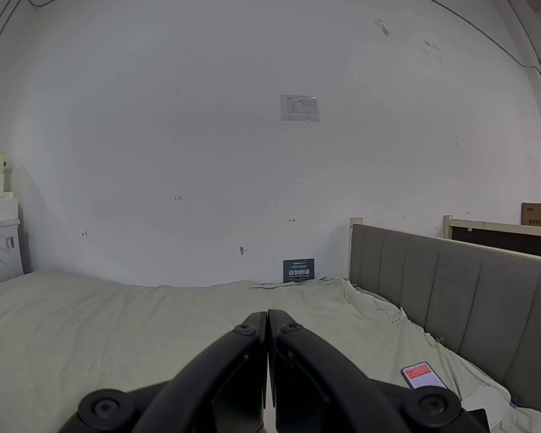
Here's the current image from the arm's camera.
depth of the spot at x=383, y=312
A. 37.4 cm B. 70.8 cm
B. 70.8 cm
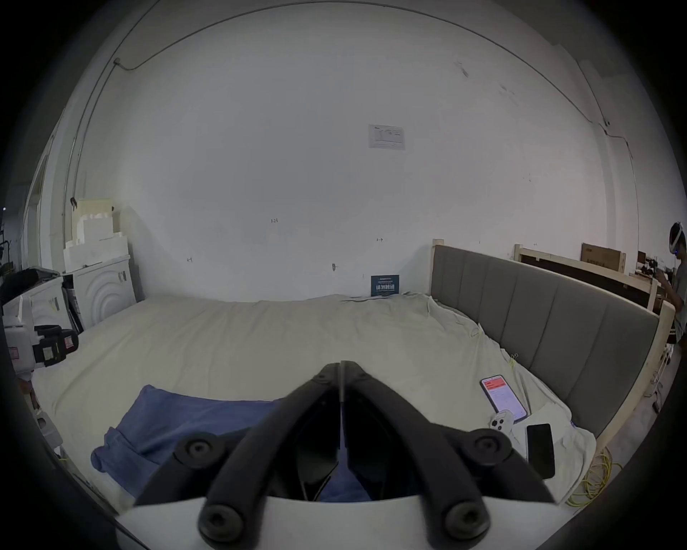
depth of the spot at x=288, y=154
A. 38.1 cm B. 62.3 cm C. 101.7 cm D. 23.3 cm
C. 101.7 cm
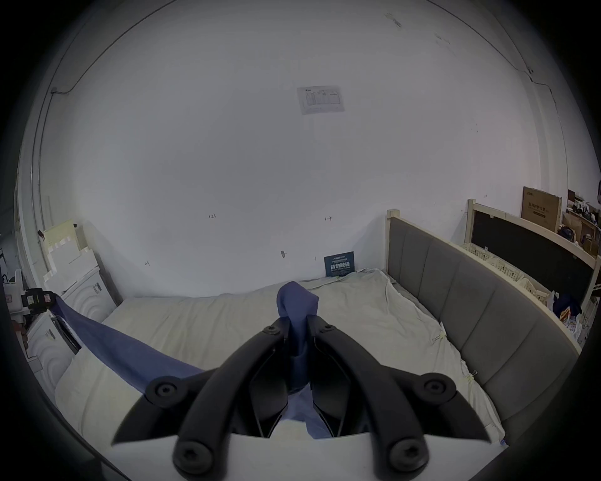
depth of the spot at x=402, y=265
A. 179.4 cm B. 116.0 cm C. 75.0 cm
C. 75.0 cm
